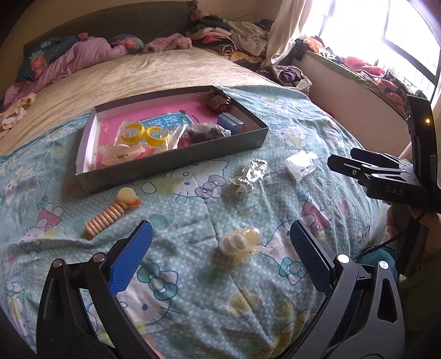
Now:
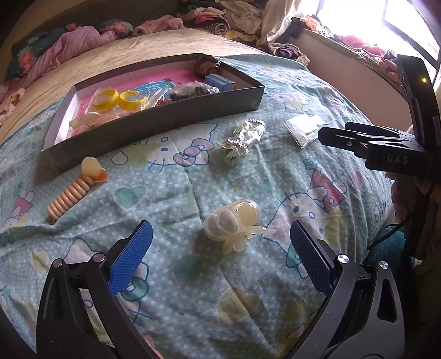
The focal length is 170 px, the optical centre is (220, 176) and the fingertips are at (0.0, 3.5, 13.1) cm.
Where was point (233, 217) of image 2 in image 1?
[242, 239]
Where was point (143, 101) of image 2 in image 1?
[167, 138]
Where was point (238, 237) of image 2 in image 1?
[245, 253]
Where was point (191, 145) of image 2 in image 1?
[209, 181]
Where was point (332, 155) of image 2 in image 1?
[322, 187]
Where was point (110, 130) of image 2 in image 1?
[140, 164]
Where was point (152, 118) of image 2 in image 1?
[175, 156]
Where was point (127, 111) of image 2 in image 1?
[153, 146]
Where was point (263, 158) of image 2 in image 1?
[265, 191]
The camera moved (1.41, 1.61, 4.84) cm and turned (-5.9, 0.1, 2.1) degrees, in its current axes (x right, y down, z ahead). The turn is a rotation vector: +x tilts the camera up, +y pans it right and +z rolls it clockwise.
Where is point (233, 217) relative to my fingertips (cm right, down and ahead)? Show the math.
In image 1: (242, 239)
Lens distortion: too large to triangulate
Depth ~ 10.6 cm
Right of the camera = (x - centre x) * depth / focal length = (233 - 220) * 10.6 / 170 = 0.8 cm
Down from the camera = (y - centre y) * depth / focal length = (217 - 176) * 10.6 / 170 = 2.6 cm
Offset = (right, down, depth) - fingertips = (0.8, 2.6, 10.6) - (0.0, 3.5, 13.1) = (0.8, -0.9, -2.5) cm
Is that point where the fingertips would close? maybe
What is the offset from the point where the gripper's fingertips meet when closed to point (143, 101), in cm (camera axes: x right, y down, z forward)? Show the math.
In image 1: (167, 138)
Lens distortion: too large to triangulate
Depth ~ 17.6 cm
Right of the camera ~ -9.2 cm
Down from the camera ~ -9.0 cm
Offset = (right, down, depth) - fingertips = (-9.2, -9.0, 17.6) - (0.0, 3.5, 13.1) = (-9.2, -12.5, 4.5) cm
Is that point where the fingertips would close? no
